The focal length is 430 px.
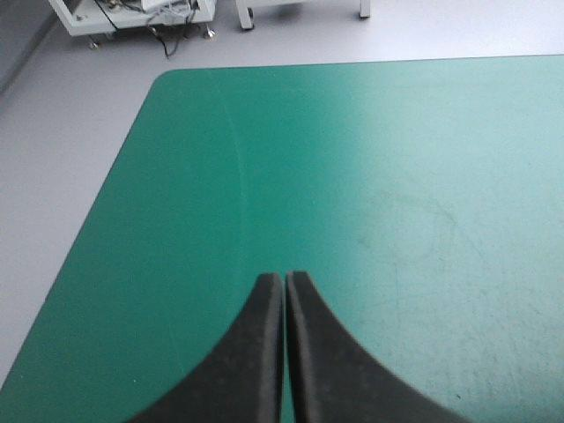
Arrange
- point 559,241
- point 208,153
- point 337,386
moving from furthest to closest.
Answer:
point 208,153 → point 559,241 → point 337,386

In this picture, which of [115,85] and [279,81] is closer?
[279,81]

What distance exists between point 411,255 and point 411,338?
0.083 metres

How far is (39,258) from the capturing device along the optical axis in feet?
5.539

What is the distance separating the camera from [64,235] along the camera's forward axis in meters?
1.741

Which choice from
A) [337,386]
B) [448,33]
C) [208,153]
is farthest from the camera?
[448,33]

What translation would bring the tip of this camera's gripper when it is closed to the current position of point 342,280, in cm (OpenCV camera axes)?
(6.0, 5.7, 30.2)

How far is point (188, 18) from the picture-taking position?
253.8cm

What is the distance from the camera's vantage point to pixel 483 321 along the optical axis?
376 millimetres

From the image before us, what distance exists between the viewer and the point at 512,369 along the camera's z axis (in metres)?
0.349

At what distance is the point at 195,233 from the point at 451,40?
1.976 meters

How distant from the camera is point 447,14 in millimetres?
2204

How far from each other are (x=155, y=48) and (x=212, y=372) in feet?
8.806

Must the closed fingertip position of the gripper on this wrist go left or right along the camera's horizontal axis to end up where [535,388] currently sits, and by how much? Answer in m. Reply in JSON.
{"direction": "right", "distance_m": 0.196}

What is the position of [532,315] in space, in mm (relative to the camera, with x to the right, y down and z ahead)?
(215, 107, 372)

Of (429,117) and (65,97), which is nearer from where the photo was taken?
(429,117)

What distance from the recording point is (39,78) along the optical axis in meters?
2.510

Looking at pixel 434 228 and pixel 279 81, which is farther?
pixel 279 81

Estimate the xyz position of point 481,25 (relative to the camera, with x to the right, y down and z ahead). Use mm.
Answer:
(965, -780, 2096)

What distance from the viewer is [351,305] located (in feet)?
1.328

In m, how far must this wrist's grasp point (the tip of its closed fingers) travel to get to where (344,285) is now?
0.310

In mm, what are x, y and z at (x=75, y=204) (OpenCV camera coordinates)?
(-852, 61, 1840)

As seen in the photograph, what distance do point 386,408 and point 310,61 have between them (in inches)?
88.15

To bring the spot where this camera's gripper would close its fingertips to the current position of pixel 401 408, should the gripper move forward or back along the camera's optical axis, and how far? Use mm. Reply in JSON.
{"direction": "back", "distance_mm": 60}

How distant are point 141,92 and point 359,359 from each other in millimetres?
2376

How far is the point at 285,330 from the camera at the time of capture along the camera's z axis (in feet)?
0.345

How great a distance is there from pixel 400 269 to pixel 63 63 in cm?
268.2
